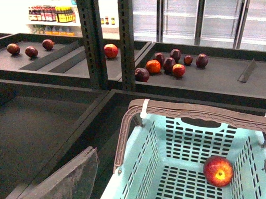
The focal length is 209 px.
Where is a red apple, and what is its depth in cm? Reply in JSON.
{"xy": [218, 170], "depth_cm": 53.3}
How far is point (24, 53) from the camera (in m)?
1.502
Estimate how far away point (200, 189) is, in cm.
55.5
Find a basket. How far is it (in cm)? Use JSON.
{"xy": [151, 190], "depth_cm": 54.1}
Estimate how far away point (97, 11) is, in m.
0.802
